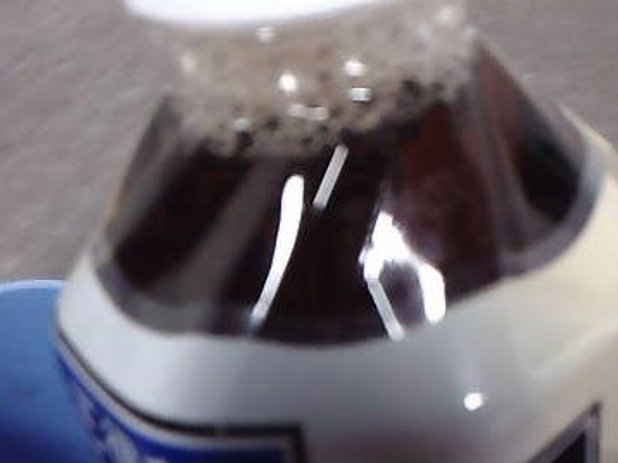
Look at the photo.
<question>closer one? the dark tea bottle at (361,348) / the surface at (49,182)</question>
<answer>dark tea bottle at (361,348)</answer>
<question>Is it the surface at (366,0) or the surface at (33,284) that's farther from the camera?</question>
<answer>surface at (33,284)</answer>
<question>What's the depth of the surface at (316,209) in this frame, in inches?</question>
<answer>2.4</answer>
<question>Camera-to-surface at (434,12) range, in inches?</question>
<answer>2.6</answer>
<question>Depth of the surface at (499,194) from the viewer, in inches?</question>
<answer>2.5</answer>
